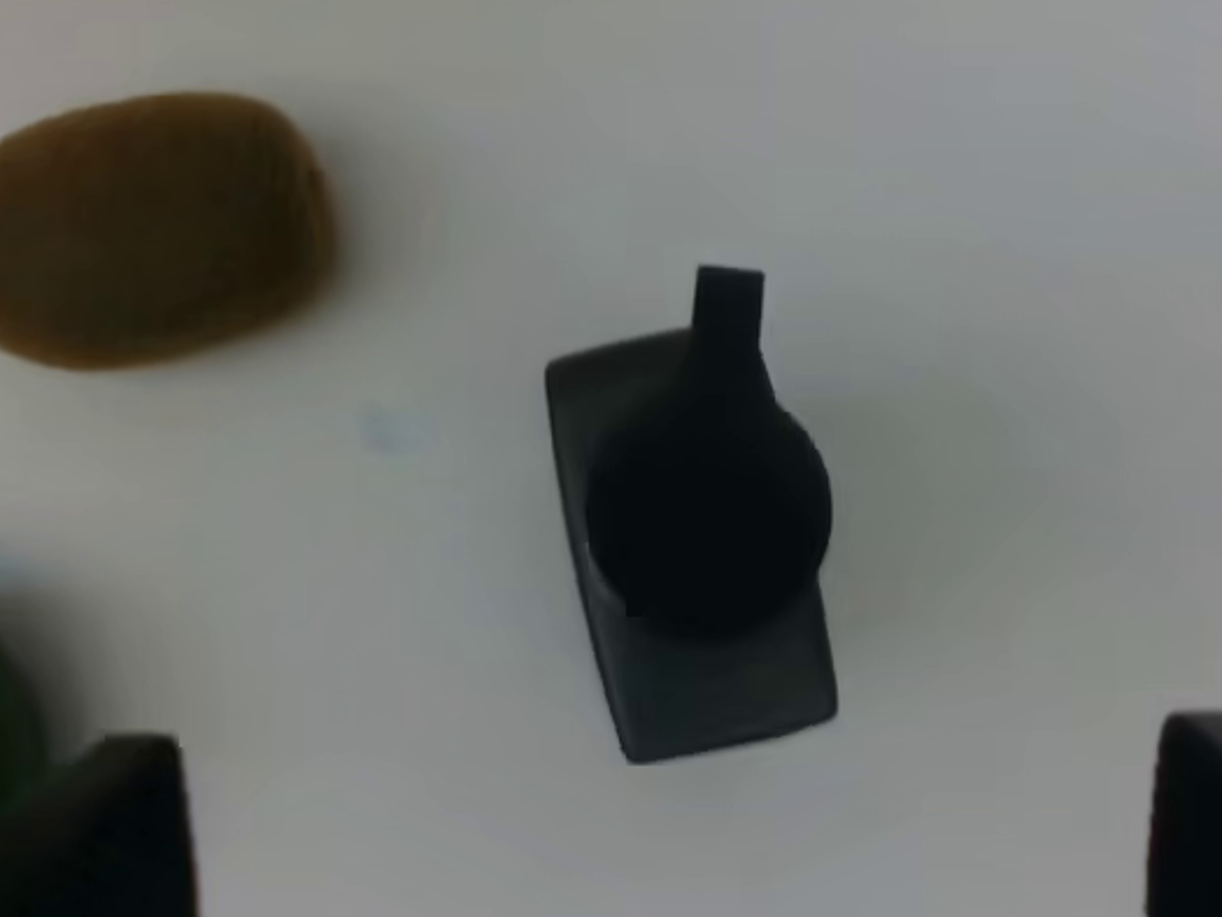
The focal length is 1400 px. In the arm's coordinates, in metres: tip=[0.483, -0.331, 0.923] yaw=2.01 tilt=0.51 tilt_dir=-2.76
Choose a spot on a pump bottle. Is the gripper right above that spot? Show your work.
Pump bottle: pixel (685, 548)
Going straight down, the gripper lands at: (636, 717)
Offset right in the image: about 0.005 m
Offset up in the image: about 0.024 m
Image right, in the arm's axes = (cos(yaw), sin(yaw)) = (cos(2.01), sin(2.01)) = (-0.425, 0.905)
Image up, in the arm's axes = (-sin(yaw), cos(yaw)) = (-0.905, -0.425)
Move = offset right * image right + offset up * image up = 0.005 * (-0.425, 0.905) + 0.024 * (-0.905, -0.425) = (-0.024, -0.006) m
Goal = tip + move = (0.483, -0.331) + (-0.024, -0.006) = (0.459, -0.337) m
Length of the move = sqrt((-0.024)^2 + (-0.006)^2) = 0.025 m
Lined up (within 0.02 m)? 0.025 >= 0.02, so no
